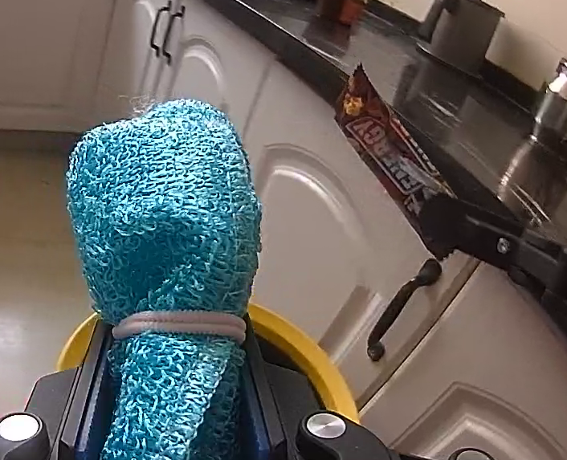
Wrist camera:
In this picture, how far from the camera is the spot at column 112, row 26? 126.8 cm
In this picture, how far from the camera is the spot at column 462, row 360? 40.6 cm
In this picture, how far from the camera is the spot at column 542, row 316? 34.3 cm
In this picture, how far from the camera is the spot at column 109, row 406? 8.6 cm
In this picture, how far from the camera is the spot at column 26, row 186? 129.5 cm
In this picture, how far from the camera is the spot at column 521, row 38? 88.7 cm
